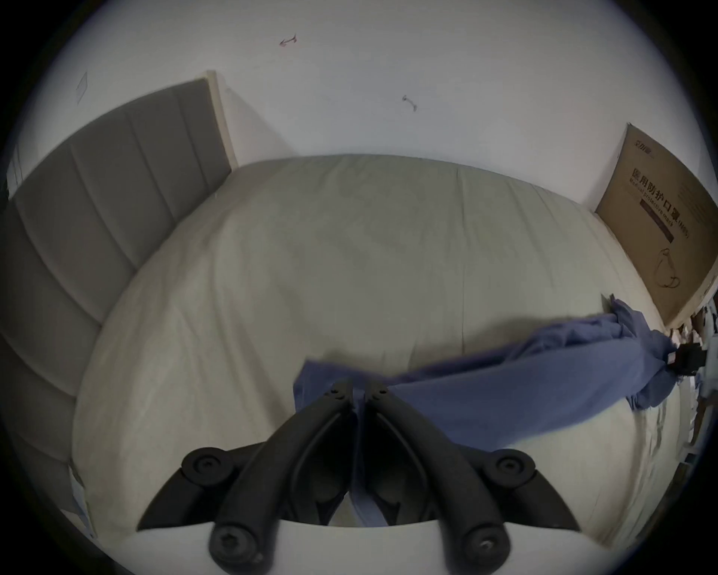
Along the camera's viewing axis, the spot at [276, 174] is 448 mm out.
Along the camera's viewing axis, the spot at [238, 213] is 334 mm out.
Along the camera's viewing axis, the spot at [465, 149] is 506 mm out.
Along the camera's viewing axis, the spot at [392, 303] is 211 mm out.
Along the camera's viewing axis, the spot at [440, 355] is 175 mm out.
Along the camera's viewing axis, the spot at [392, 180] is 397 mm out.
